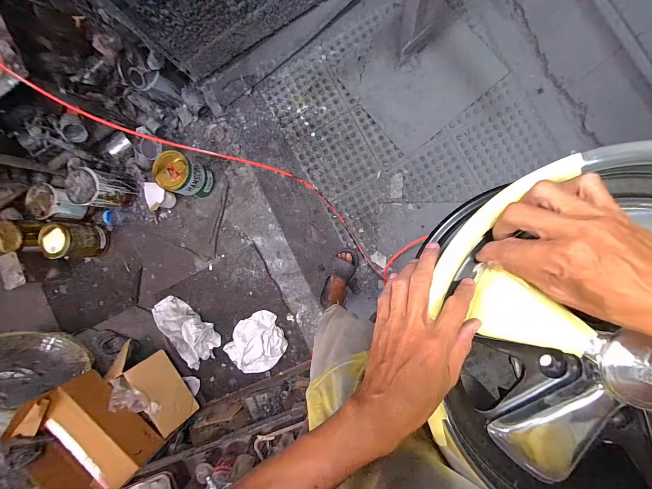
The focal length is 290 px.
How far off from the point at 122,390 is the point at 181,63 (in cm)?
136.2

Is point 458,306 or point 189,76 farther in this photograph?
point 189,76

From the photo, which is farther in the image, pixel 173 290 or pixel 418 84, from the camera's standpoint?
pixel 173 290

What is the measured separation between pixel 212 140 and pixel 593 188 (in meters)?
1.40

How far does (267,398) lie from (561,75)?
5.530ft

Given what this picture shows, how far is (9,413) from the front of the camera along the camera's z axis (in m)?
1.17

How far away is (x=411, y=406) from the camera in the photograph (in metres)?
0.26

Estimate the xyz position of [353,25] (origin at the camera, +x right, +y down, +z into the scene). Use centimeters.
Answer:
(11.3, -90.1, 120.0)

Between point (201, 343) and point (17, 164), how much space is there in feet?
3.53

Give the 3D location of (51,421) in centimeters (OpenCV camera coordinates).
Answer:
(-105.5, 68.1, 112.2)

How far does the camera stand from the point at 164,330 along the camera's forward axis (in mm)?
1373

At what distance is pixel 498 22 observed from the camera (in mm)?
1101

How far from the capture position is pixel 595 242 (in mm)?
216

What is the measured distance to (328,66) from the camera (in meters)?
1.22

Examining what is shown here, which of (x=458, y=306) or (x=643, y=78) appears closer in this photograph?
(x=458, y=306)

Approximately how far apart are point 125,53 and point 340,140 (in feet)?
2.76

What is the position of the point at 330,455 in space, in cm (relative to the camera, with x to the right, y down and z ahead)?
(0.4, 19.8, 27.4)

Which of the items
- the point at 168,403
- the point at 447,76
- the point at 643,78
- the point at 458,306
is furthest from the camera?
the point at 168,403

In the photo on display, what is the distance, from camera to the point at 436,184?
117.6cm

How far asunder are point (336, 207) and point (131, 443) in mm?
1287

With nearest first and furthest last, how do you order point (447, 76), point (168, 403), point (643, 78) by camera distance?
point (643, 78), point (447, 76), point (168, 403)

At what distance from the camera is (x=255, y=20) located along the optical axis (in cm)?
110.4

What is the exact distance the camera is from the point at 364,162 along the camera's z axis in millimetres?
1223
